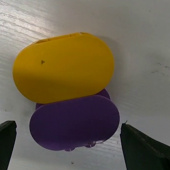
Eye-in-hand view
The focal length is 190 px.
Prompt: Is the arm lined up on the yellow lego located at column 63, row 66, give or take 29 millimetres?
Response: no

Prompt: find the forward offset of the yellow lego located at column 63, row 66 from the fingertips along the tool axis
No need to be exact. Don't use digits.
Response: twelve millimetres

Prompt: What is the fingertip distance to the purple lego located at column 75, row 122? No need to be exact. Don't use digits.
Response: seventeen millimetres

